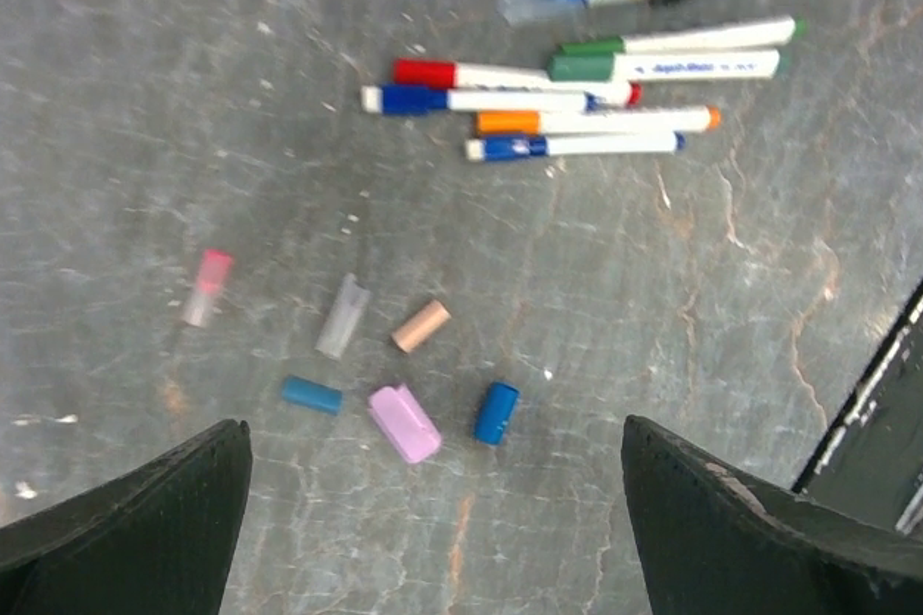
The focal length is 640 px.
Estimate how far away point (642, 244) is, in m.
0.337
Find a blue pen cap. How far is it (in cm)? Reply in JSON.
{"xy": [503, 394], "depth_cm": 33.4}
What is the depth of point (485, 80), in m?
0.310
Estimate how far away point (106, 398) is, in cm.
33.4
